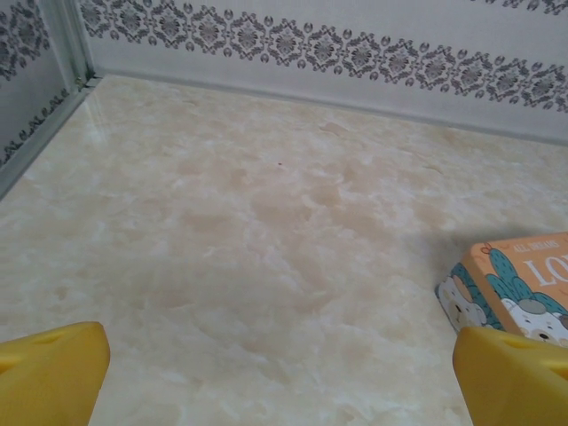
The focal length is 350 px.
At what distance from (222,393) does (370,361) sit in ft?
0.425

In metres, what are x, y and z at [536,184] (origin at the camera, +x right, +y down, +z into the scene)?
(0.375, -0.046, 0.501)

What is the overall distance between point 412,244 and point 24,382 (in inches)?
15.34

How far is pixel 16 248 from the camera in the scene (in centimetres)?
33.4

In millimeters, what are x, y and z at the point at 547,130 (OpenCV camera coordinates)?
(472, -149, 606)

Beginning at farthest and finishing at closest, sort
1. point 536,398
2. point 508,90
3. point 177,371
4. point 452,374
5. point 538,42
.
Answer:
point 508,90, point 538,42, point 452,374, point 177,371, point 536,398

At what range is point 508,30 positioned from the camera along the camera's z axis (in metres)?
0.502

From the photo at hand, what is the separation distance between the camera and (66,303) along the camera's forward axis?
306 millimetres

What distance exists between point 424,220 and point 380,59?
0.917ft

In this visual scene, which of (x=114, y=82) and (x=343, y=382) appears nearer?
(x=343, y=382)

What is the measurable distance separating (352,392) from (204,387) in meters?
0.121

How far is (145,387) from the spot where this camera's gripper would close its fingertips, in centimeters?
22.8

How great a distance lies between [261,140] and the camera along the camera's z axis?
19.20 inches

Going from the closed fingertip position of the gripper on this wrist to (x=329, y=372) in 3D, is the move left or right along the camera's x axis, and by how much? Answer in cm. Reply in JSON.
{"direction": "right", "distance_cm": 4.3}

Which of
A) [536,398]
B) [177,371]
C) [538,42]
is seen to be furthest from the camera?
[538,42]

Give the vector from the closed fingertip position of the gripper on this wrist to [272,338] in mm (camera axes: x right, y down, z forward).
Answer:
(-6, 74, 215)

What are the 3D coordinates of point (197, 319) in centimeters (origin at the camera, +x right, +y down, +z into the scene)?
(-7.2, 9.2, 31.2)

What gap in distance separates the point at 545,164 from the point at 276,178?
1.410 ft

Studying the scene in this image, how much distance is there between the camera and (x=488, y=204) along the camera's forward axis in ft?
1.506

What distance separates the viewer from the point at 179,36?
1.777 feet

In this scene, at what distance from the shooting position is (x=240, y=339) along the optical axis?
0.998ft

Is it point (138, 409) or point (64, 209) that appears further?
point (64, 209)

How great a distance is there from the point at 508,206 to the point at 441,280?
0.593 feet

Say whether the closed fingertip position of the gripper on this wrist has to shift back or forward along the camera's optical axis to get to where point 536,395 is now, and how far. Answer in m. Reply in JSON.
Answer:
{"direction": "back", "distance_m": 0.028}

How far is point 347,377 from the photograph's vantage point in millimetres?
294

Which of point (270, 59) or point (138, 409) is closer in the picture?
point (138, 409)

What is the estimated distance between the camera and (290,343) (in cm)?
30.8
